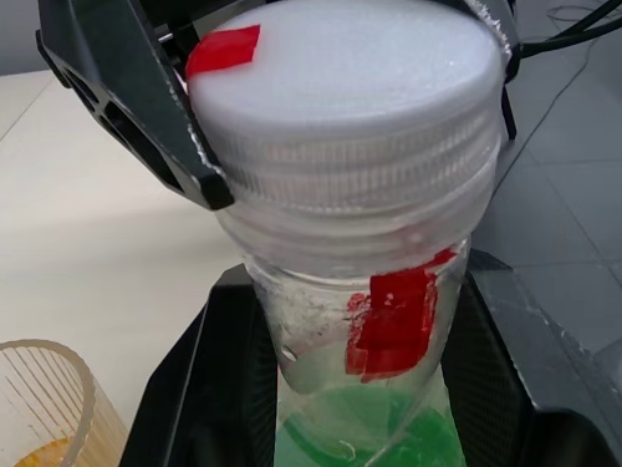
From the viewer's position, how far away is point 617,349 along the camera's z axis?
1.228 ft

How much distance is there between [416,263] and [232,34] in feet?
0.121

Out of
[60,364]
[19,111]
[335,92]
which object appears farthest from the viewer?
[19,111]

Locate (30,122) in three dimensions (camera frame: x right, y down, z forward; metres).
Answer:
(-0.298, -0.118, 0.515)

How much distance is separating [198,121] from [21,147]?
1.645ft

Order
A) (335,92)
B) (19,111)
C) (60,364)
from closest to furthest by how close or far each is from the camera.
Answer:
(335,92)
(60,364)
(19,111)

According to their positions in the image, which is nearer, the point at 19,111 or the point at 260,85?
the point at 260,85

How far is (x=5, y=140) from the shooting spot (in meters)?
0.490

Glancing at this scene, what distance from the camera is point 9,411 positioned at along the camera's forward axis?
0.572 feet

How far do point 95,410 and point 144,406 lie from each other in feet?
0.339

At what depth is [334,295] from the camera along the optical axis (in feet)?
0.204

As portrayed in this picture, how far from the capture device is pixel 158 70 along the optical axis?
0.198 ft

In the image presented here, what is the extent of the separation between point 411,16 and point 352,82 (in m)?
0.016

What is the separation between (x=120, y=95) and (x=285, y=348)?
0.039m

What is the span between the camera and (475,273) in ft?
0.216

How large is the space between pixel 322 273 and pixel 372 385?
0.023 meters

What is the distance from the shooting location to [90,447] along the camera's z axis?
0.140 meters

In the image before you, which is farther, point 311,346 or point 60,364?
point 60,364

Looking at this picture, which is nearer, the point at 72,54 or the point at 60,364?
the point at 72,54

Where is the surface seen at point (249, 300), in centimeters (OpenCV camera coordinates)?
(-0.8, 0.9, 6.7)

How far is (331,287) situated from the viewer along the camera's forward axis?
61mm

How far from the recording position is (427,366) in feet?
0.230

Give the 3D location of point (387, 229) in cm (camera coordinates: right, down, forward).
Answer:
(0.8, 0.0, 5.4)
